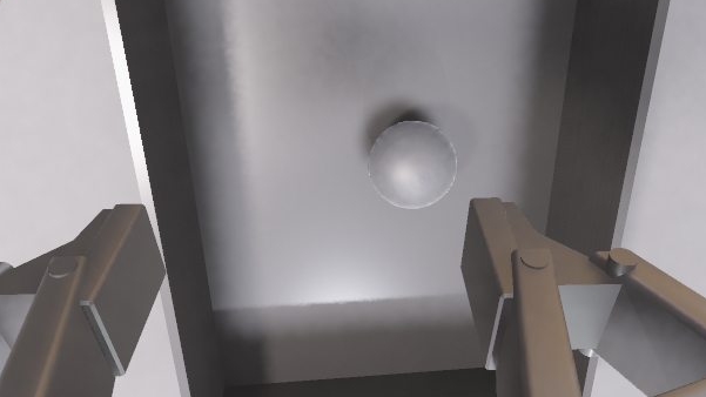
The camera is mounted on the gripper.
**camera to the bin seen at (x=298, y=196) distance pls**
Relative to the camera, the bin seen at (x=298, y=196) sits at a depth of 25.8 cm.

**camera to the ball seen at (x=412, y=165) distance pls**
Relative to the camera, the ball seen at (x=412, y=165) sits at a depth of 21.5 cm.

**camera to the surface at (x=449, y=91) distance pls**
Relative to the camera, the surface at (x=449, y=91) sits at a depth of 24.3 cm.

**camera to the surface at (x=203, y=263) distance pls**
Relative to the camera, the surface at (x=203, y=263) sits at a depth of 26.5 cm.

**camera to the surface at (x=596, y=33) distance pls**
Relative to the camera, the surface at (x=596, y=33) sits at a depth of 21.7 cm.

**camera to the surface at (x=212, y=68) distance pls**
Relative to the camera, the surface at (x=212, y=68) sits at a depth of 23.1 cm.

